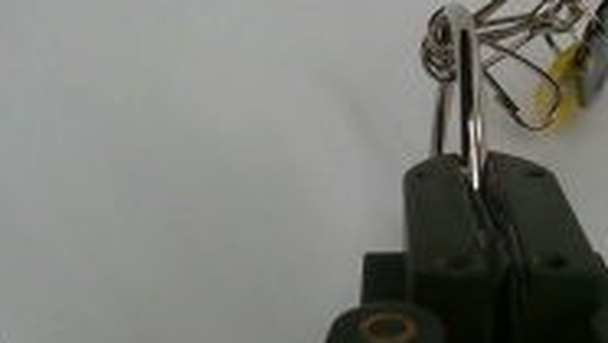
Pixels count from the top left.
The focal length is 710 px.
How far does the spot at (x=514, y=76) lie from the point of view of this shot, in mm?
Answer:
225
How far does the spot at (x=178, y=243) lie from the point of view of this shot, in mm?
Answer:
252
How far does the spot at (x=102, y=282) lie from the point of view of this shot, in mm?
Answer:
258
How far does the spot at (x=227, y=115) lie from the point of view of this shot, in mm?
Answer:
256
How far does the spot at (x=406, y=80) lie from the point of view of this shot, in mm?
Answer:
237
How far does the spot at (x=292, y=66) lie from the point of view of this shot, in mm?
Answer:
252
